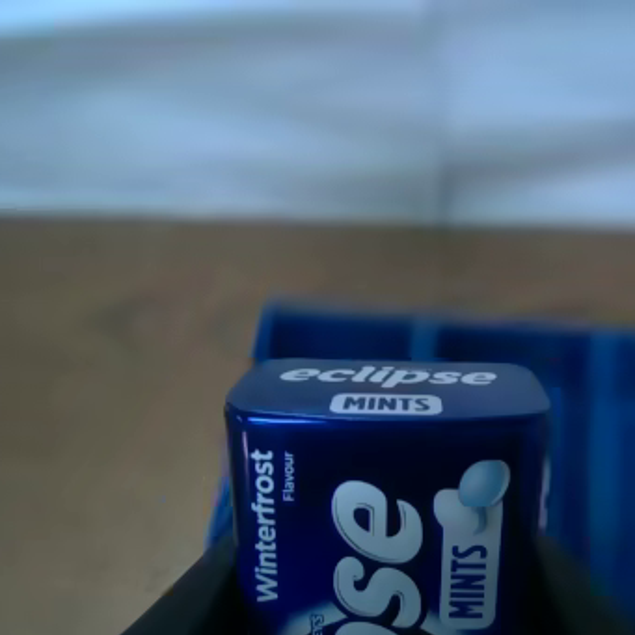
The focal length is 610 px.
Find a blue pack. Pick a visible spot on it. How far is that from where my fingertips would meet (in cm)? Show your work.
Where the fingertips would meet: pixel (410, 528), depth ≈ 9.9 cm
Blue pack: pixel (388, 449), depth ≈ 6.9 cm
Ahead = object depth - fingertip depth = 6.9 - 9.9 = -3.0 cm
Right of the fingertips ≈ -0.3 cm
Down from the fingertips ≈ -1.8 cm
Total distance = √(ahead² + right² + down²) = √((-3.0)² + (-0.3)² + (-1.8)²) = 3.5 cm
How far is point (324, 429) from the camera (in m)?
0.07
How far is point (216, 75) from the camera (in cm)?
36.9
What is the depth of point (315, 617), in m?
0.07
